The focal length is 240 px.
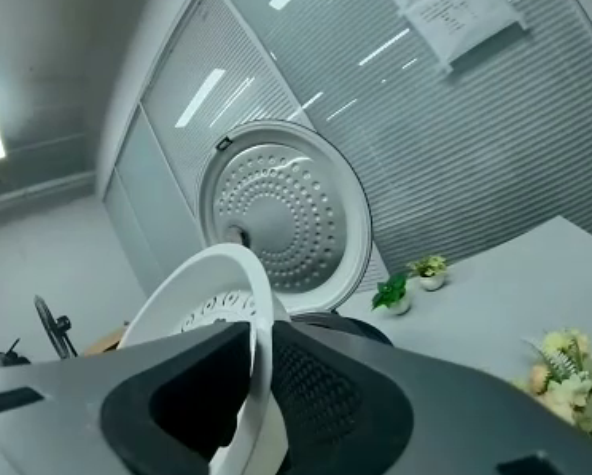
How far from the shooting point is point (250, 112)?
1.023 metres

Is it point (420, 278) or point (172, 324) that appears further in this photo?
point (420, 278)

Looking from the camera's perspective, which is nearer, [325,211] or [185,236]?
[325,211]

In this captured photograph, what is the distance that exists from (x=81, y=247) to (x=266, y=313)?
3.674 metres

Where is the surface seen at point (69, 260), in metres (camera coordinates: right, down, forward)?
(-2.923, 0.409, 2.330)

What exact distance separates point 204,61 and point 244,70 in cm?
31.3

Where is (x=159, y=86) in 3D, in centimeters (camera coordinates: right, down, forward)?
(-91.8, -102.6, 127.5)

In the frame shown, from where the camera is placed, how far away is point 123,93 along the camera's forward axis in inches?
58.88

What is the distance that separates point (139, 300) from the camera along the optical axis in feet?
9.443

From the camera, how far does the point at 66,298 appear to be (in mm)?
2218

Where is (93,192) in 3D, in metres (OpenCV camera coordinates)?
(-2.920, -0.585, 2.683)

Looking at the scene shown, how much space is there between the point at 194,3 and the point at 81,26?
1.720m

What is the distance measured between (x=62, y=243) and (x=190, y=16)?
10.384 feet

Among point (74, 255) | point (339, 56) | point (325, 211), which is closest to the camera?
point (325, 211)

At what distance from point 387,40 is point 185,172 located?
137.6 centimetres

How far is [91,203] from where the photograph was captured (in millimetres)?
2649

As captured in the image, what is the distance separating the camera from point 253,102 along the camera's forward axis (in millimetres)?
994

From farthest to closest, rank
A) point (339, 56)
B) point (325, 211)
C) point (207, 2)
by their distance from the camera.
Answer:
point (207, 2)
point (339, 56)
point (325, 211)

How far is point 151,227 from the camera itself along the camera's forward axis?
2.053m

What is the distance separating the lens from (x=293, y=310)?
329 mm

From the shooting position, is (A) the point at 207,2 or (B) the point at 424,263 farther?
(A) the point at 207,2

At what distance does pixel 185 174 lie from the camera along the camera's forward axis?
1.471 metres

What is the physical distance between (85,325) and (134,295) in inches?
30.62
